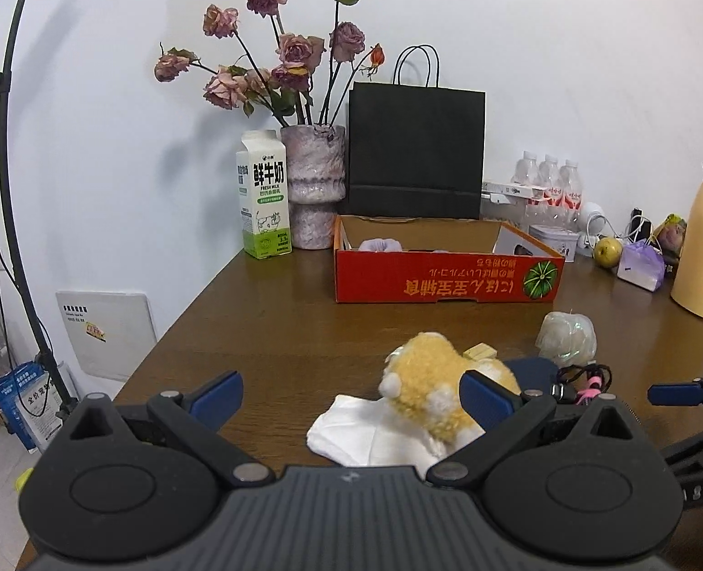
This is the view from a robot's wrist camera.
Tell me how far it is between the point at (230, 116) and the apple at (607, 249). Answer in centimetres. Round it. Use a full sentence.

In the real scene, the point at (230, 116) and the apple at (607, 249) are separated by 89 centimetres, point to point.

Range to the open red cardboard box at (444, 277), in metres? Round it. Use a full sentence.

Seen from the camera, the open red cardboard box at (444, 277) lies at a depth of 0.43 metres.

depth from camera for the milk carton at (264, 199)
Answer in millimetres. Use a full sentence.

In camera coordinates, the milk carton at (264, 199) has a depth of 578 millimetres.

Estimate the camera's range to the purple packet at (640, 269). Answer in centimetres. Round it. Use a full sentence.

The distance from the camera to the purple packet at (640, 269) is 51 centimetres.

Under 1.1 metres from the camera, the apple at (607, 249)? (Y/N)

Y.

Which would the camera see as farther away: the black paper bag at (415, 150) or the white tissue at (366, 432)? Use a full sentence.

Between the black paper bag at (415, 150) and the white tissue at (366, 432), the greater distance from the camera belongs to the black paper bag.

